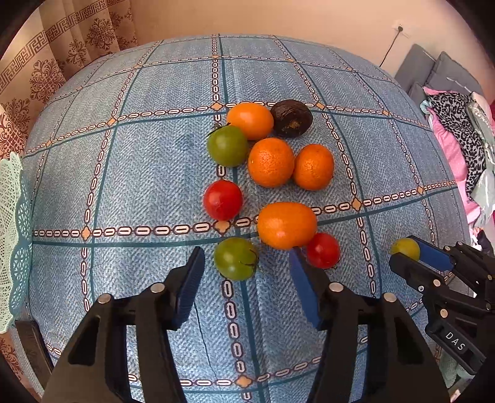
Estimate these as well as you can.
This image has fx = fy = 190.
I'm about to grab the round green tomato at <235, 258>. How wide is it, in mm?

29 millimetres

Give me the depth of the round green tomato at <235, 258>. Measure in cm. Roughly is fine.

11 centimetres

